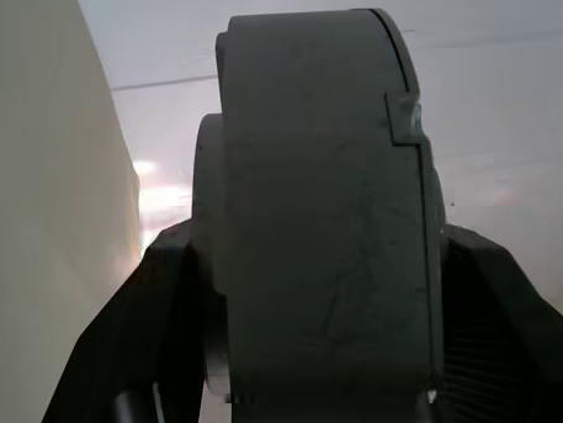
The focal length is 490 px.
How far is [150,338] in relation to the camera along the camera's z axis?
65mm

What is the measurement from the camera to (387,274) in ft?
0.222

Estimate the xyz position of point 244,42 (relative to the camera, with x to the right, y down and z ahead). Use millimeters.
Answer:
(-7, -31, 88)

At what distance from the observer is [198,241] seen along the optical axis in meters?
0.081

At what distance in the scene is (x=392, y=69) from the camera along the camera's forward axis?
8.1cm

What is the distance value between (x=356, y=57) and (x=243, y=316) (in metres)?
0.048

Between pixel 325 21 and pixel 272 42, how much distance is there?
0.012 meters

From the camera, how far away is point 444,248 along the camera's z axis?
0.080 meters

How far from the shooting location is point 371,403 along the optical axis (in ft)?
0.218

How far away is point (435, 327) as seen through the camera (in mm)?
67

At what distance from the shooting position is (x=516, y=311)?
2.69 inches

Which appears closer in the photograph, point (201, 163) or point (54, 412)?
point (54, 412)

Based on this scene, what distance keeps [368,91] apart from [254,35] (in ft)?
0.085

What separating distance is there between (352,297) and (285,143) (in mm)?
25

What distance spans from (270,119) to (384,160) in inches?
0.75

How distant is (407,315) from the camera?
6.6 centimetres

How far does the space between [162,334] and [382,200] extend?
0.118 ft

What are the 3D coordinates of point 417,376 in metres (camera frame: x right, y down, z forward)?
(0.018, 0.022, 0.066)

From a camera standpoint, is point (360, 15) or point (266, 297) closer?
point (266, 297)

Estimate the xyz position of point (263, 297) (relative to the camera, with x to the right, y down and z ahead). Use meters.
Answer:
(-0.003, 0.012, 0.067)

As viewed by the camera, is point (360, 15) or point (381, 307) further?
point (360, 15)
